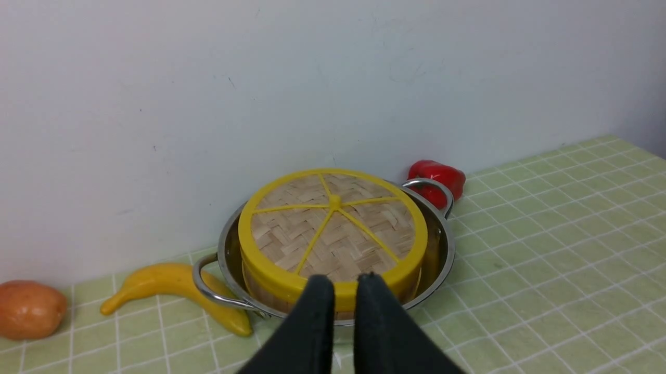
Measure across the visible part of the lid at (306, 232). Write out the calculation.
Physical size ≈ 21.2 cm
Edges: (239, 232), (426, 232)
Size in pixels = 426 − 239 = 187 px
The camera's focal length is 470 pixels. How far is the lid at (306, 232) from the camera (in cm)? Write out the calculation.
Distance = focal length × physical size ÷ size in pixels = 470 × 21.2 ÷ 187 = 53.3 cm
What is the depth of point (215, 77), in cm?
52.3
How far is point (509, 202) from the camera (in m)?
0.752
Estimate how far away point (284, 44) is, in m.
0.539
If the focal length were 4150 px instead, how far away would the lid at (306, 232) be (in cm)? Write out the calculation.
Distance = focal length × physical size ÷ size in pixels = 4150 × 21.2 ÷ 187 = 470.5 cm
